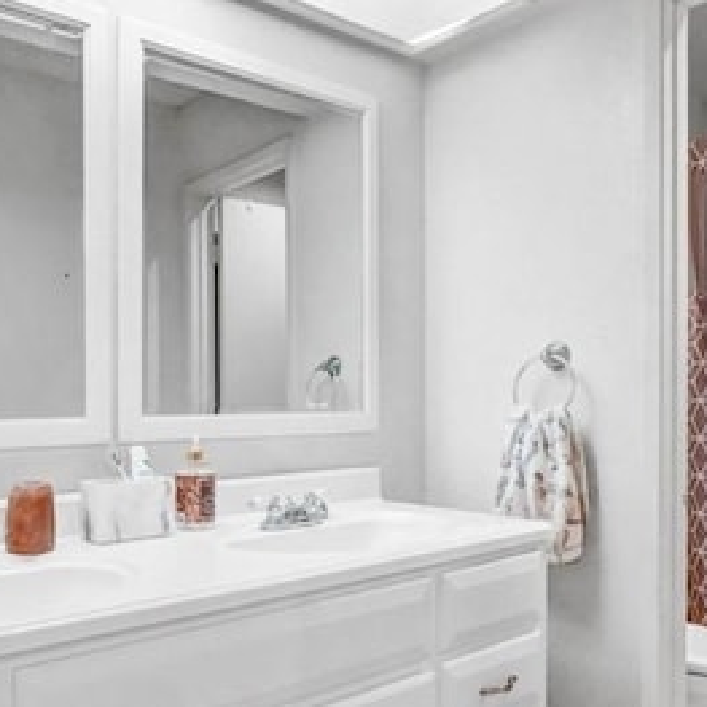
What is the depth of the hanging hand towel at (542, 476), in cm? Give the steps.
Edge pixels: (557, 407), (557, 565)
Actual size ≈ 37.0 cm
Size in pixels = 565 - 407 = 158 px
Focal length ≈ 760 px
Depth = focal length * actual size / size in pixels = 760 * 37.0 / 158 = 178.0 cm
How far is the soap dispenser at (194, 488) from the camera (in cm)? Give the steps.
Edge pixels: (195, 437), (194, 528)
Actual size ≈ 19.8 cm
Size in pixels = sqrt((195 - 194)^2 + (528 - 437)^2) = 91 px
Depth = focal length * actual size / size in pixels = 760 * 19.8 / 91 = 165.4 cm
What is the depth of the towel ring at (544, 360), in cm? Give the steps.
Edge pixels: (511, 380), (577, 380)
Actual size ≈ 16.3 cm
Size in pixels = 577 - 511 = 66 px
Depth = focal length * actual size / size in pixels = 760 * 16.3 / 66 = 187.7 cm
